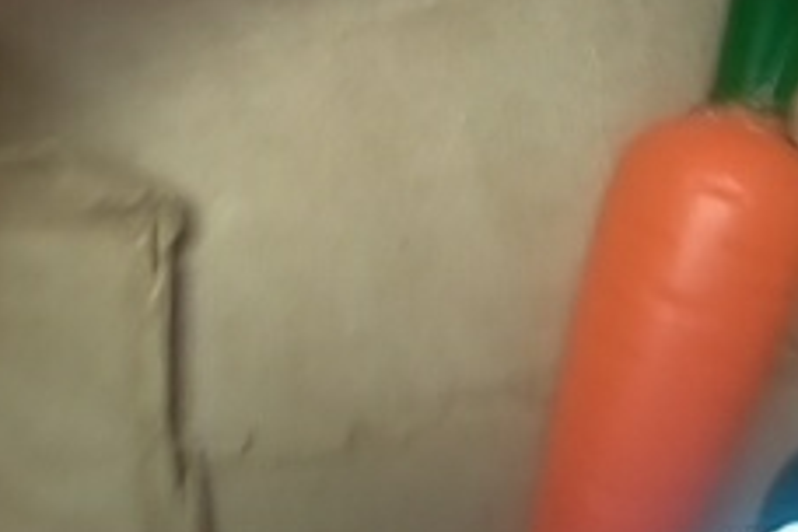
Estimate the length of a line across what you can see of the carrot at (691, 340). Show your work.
True size: about 2.8 cm
Endpoints: (576, 302), (775, 369)
Size in the image = sqrt((775 - 576)^2 + (369 - 302)^2) = 210 px
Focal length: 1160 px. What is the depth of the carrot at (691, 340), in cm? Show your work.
Distance = focal length * true size / size in the image = 1160 * 2.8 / 210 = 15.5 cm
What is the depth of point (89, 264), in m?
0.176
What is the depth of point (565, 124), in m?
0.171
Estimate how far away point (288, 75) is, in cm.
17.6
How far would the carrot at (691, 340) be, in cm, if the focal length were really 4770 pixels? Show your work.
Distance = focal length * true size / size in the image = 4770 * 2.8 / 210 = 63.6 cm
